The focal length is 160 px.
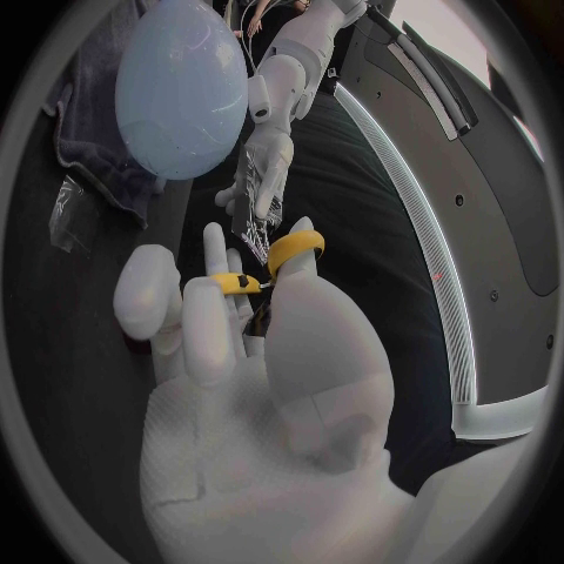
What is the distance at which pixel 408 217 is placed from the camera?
107.5 centimetres

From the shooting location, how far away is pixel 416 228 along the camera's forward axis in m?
1.012

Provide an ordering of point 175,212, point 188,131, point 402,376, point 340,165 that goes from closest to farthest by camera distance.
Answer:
point 188,131 < point 175,212 < point 402,376 < point 340,165

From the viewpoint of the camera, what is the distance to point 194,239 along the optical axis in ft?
2.185

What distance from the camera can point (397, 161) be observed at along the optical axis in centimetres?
108.0

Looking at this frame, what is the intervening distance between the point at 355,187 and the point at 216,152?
117.8 cm

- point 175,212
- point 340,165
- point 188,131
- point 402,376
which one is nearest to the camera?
point 188,131

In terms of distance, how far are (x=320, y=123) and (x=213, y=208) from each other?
133.0cm

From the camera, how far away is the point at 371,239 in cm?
90.9

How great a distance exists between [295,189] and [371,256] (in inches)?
22.55

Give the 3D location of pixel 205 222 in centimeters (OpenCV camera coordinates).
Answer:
(-35.2, -22.7, 69.7)

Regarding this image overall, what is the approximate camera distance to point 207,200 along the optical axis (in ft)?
2.425

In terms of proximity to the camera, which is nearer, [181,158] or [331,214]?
[181,158]

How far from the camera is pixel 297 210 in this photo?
0.855 meters

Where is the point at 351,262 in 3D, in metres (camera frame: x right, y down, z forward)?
(0.416, -0.084, 0.831)

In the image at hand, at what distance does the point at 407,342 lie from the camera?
752 millimetres

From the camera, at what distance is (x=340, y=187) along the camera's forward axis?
99.0cm

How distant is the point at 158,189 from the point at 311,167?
103.4 cm

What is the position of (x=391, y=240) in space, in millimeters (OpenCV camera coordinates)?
(817, -236, 948)

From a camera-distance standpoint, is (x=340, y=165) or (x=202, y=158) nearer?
(x=202, y=158)

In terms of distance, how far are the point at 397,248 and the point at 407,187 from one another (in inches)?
22.87

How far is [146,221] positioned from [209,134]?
0.564ft

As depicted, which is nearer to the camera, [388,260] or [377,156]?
[388,260]
